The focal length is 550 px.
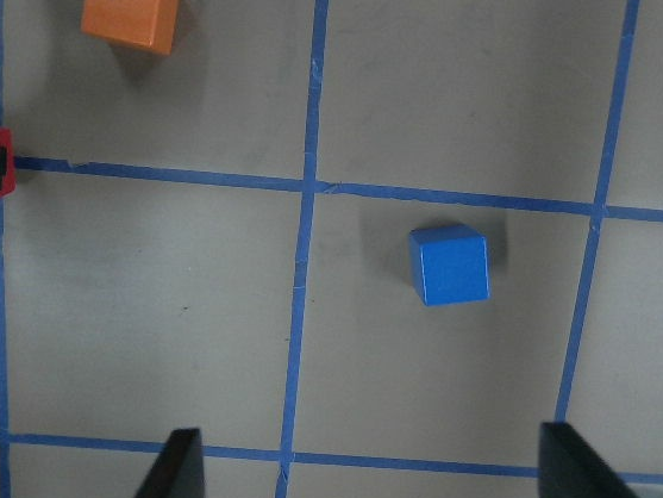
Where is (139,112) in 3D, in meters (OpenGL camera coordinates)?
(-0.148, 0.105, -0.423)

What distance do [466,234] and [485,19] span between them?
0.164m

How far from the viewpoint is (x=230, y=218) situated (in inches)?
17.43

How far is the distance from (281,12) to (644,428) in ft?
1.533

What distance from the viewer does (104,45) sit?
1.352ft

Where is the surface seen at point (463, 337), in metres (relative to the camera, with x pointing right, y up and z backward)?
(0.112, -0.075, -0.470)

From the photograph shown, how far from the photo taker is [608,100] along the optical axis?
0.434 meters

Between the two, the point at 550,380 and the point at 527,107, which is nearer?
the point at 527,107

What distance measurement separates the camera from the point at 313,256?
45.1cm

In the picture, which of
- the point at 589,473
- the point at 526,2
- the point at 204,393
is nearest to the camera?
the point at 589,473

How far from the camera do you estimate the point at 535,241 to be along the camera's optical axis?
45.5 cm

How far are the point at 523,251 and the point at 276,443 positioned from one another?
0.266m

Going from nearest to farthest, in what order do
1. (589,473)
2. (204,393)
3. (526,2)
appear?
(589,473)
(526,2)
(204,393)

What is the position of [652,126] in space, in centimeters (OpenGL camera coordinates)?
(25.5, 9.7, -43.9)

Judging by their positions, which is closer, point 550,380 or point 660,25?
point 660,25

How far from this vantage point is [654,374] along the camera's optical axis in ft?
1.586

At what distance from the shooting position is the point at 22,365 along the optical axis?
0.462 metres

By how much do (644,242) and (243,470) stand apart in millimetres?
391

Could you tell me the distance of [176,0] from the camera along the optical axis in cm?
40.2

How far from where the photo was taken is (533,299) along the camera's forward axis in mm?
466

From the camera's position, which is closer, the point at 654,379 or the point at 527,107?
the point at 527,107

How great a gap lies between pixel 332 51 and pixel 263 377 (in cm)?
27.0

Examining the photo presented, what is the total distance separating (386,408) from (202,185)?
0.244m
